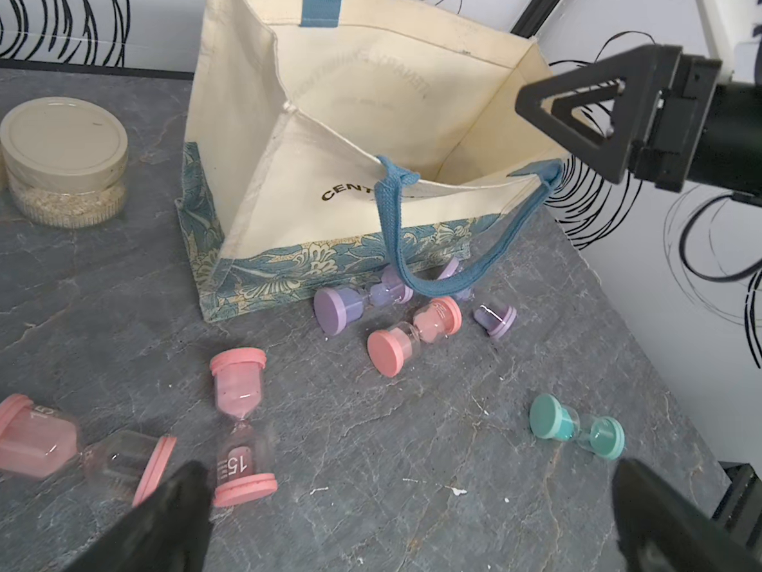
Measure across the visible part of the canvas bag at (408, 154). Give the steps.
Actual size ≈ 32.2 cm
Opposite edges: (184, 141), (559, 164)
Size in the image = √((559 − 184)² + (164 − 141)²) = 376 px
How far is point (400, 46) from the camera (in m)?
0.421
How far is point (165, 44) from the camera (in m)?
0.525
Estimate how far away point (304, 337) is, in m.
0.417
